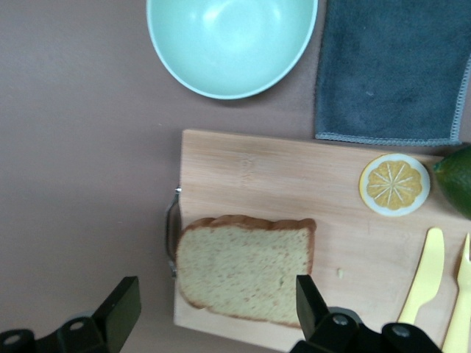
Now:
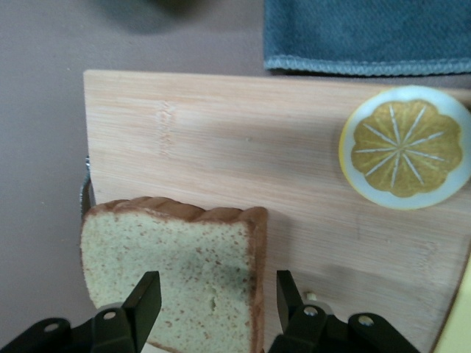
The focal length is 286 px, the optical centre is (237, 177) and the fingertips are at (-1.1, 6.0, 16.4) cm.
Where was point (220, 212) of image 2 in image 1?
[287, 222]
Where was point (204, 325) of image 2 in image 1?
[273, 296]
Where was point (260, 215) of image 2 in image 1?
[313, 223]
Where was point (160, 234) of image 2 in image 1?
[246, 240]
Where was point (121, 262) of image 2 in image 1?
[212, 260]
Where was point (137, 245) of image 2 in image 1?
[227, 248]
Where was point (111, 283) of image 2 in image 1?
[201, 276]
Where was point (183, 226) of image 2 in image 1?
[264, 233]
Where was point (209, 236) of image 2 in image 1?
[282, 238]
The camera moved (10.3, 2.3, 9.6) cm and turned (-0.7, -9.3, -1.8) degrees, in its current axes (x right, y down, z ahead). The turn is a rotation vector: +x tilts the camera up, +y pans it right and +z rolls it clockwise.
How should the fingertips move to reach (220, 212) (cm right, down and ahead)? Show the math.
Match in image 1: (287, 222)
Lens distortion: small
Without the rotation = (287, 222) rotated by (0.7, 9.3, 1.8) degrees = (335, 223)
Parallax in x = 335 - 220 = 115 px
Pixels from centre = 335 - 237 = 98 px
Depth = (focal length * move right - pixels from centre * move ahead) / parallax = (286 * 10.3 - 98 * 9.6) / 115 = (2945.8 - 940.8) / 115 = 2005 / 115 = 17.4 cm
Right of the camera = (x - centre x) * depth / focal length = (220 - 237) * 17.4 / 286 = -1.0 cm
Down from the camera = (y - centre y) * depth / focal length = (212 - 177) * 17.4 / 286 = 2.1 cm
From the fingertips = (right, down, depth) - fingertips = (-1.0, 2.1, 17.4) - (-1.1, 6.0, 16.4) = (0.1, -3.9, 1.0) cm
Between the fingers? no
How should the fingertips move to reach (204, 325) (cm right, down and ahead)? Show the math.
Match in image 1: (273, 296)
Lens distortion: small
Without the rotation = (273, 296) rotated by (0.7, 9.3, 1.8) degrees = (317, 298)
Parallax in x = 317 - 204 = 113 px
Pixels from centre = 317 - 237 = 80 px
Depth = (focal length * move right - pixels from centre * move ahead) / parallax = (286 * 10.3 - 80 * 9.6) / 113 = (2945.8 - 768) / 113 = 2177.8 / 113 = 19.3 cm
Right of the camera = (x - centre x) * depth / focal length = (204 - 237) * 19.3 / 286 = -2.2 cm
Down from the camera = (y - centre y) * depth / focal length = (325 - 177) * 19.3 / 286 = 10.0 cm
From the fingertips = (right, down, depth) - fingertips = (-2.2, 10.0, 19.3) - (-1.1, 6.0, 16.4) = (-1.1, 4.0, 2.9) cm
Between the fingers? no
